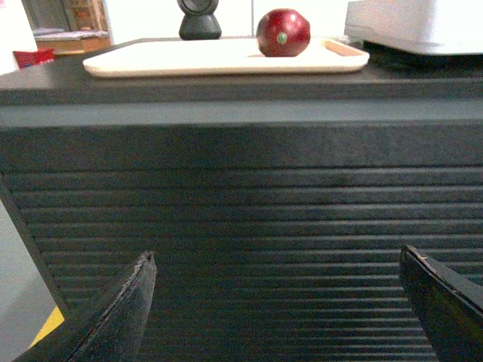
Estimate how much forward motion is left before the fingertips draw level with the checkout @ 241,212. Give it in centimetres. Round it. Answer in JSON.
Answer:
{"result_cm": 20}
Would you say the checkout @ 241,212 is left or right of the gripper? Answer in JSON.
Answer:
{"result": "left"}
